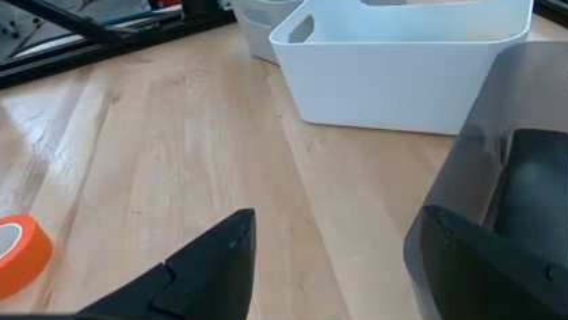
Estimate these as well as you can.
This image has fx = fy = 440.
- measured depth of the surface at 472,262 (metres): 0.079
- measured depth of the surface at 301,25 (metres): 0.397
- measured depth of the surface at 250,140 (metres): 0.397
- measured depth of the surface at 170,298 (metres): 0.063
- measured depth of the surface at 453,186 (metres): 0.197
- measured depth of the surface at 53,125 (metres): 0.517
